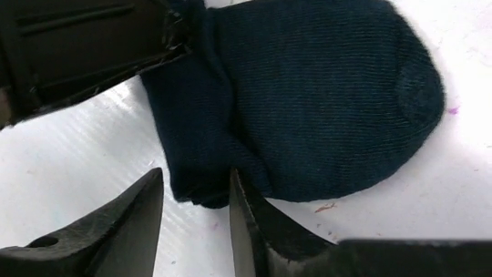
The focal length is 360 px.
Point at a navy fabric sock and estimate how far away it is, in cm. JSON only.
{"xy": [311, 93], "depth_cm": 13.9}
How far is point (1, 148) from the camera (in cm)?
21.0
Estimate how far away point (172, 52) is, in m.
0.150
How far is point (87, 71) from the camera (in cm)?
12.0
